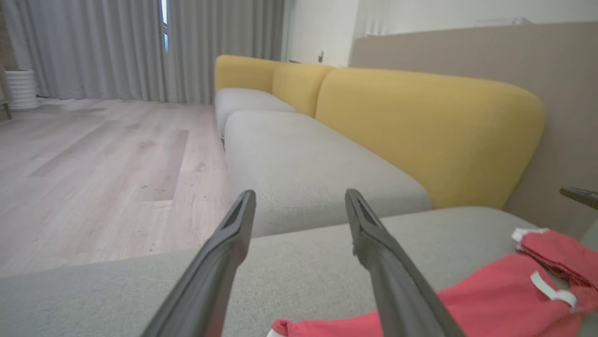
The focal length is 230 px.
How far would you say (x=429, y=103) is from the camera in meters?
0.772

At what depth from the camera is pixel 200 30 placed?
2.836 meters

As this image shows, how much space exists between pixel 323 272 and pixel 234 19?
3505 millimetres

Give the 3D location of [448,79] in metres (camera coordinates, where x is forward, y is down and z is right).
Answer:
(0.769, -0.339, 0.513)

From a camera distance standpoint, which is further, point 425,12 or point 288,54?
point 288,54

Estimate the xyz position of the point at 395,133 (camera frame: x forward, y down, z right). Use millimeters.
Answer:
(901, -178, 384)

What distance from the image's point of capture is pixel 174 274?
0.979 feet

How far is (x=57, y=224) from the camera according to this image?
0.819 meters

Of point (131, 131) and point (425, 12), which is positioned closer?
point (425, 12)

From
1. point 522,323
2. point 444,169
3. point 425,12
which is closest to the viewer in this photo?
point 522,323

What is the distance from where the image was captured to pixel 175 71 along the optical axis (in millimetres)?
2939

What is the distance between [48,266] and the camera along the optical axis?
0.657 metres

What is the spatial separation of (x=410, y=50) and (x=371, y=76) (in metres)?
0.327

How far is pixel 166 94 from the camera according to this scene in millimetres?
3014

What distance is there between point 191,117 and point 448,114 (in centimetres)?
244.2

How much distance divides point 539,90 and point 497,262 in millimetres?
758

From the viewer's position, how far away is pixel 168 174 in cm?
126.8

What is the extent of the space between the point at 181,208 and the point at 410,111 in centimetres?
103.2

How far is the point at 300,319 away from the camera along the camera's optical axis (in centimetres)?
24.7

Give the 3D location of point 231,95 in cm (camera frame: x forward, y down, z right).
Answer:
(196.4, -71.9, -58.3)

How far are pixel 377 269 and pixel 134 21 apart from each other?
3.687 m

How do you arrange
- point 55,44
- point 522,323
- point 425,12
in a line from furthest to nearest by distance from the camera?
1. point 55,44
2. point 425,12
3. point 522,323
